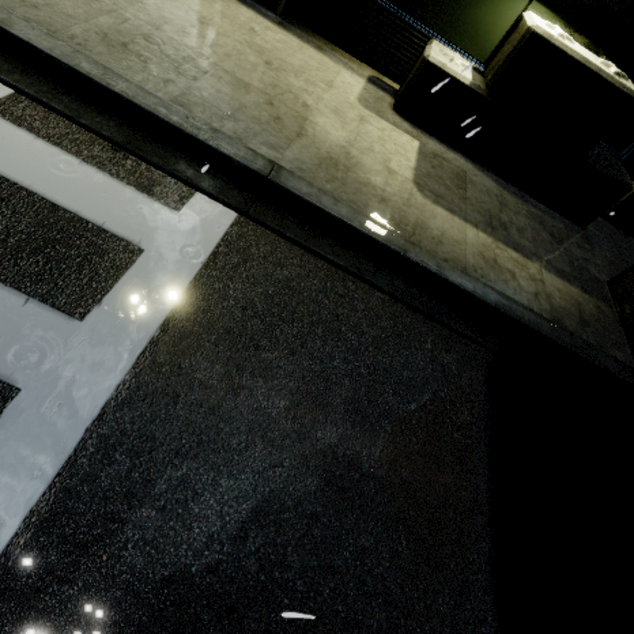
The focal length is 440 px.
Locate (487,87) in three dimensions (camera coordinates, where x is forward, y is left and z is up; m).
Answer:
(6.23, -2.56, 3.46)

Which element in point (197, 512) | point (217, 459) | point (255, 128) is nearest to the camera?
point (197, 512)

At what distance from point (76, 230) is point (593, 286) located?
662cm

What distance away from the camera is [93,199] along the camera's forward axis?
3.66 m

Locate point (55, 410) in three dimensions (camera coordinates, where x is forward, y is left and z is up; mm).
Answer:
(2712, 1588, -551)

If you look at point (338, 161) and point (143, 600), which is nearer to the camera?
point (143, 600)

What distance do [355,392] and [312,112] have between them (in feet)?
12.7

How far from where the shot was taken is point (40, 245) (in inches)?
127

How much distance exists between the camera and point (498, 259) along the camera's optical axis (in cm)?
555

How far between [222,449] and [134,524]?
0.66 metres

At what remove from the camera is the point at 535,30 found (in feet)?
18.2

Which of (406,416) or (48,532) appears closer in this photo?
(48,532)

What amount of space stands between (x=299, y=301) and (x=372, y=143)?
9.97 feet

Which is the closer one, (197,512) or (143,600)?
(143,600)

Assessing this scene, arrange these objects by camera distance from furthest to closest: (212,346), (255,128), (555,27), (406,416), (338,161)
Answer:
(555,27), (338,161), (255,128), (406,416), (212,346)

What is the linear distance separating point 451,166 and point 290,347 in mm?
4465

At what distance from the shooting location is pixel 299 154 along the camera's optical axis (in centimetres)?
492

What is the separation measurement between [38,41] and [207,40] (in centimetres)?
218

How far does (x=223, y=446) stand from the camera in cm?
304

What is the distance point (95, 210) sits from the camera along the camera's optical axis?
3.61 meters

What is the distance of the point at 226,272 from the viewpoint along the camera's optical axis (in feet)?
12.6

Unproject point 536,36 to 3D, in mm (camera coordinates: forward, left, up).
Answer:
(5592, -2995, 3840)

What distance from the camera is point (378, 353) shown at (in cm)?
412
